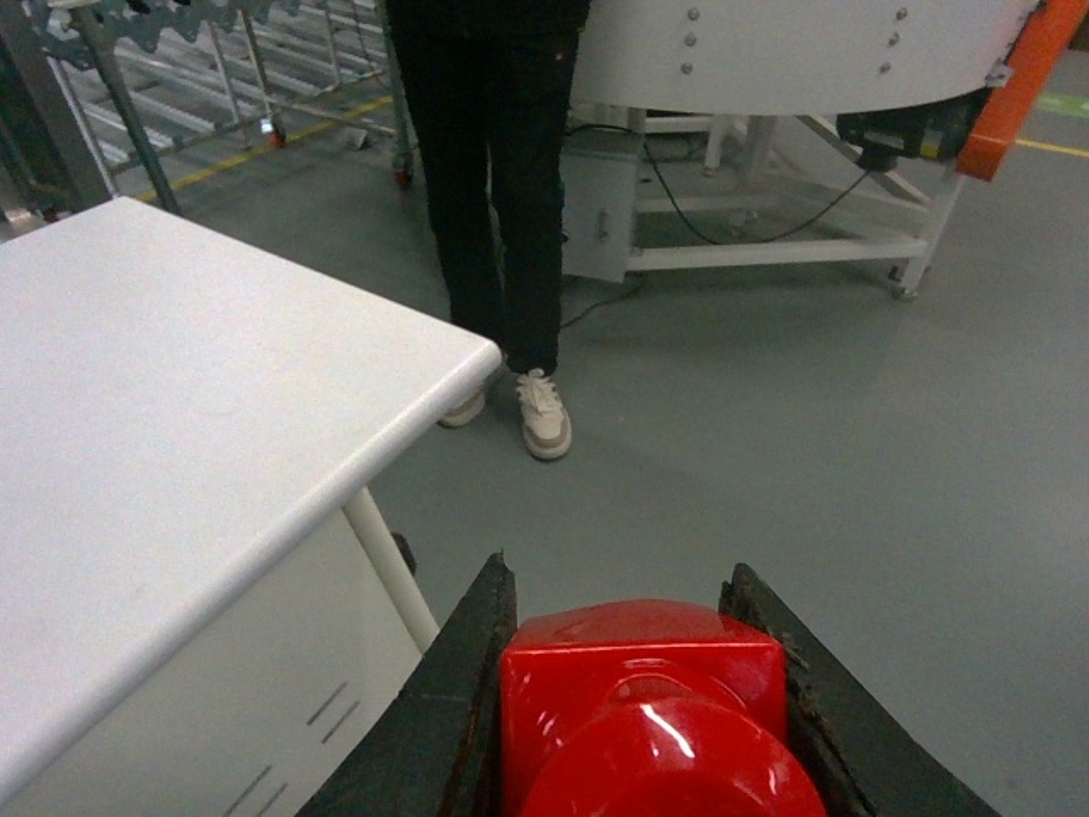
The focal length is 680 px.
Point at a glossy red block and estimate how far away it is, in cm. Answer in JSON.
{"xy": [644, 707], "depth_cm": 6.4}
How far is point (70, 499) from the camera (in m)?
0.41
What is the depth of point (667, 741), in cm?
6.1
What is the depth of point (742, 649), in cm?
7.7
